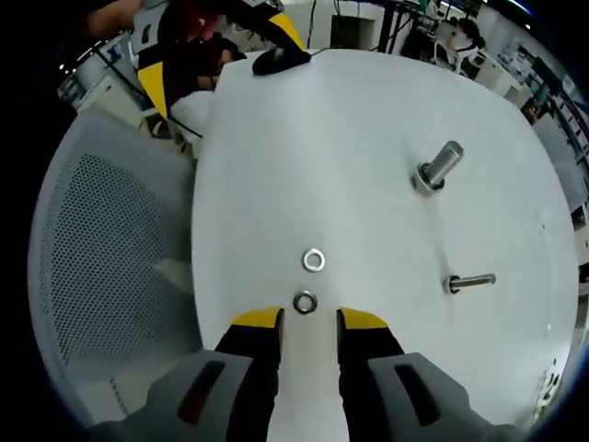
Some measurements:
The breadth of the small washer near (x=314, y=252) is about 1.9 cm.
